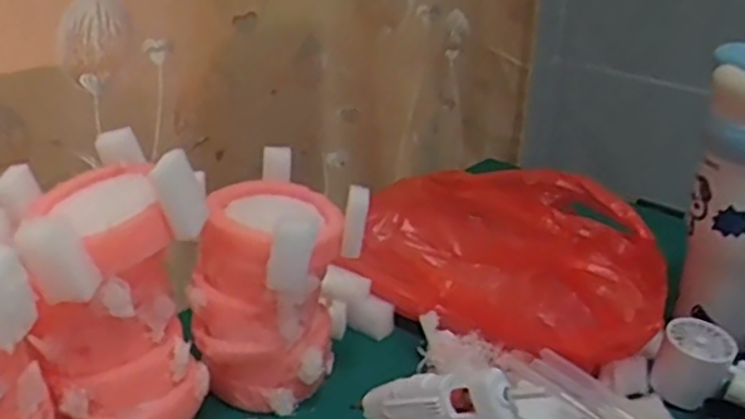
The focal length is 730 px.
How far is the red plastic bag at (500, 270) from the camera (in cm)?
66.0
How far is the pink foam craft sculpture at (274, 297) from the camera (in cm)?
57.6
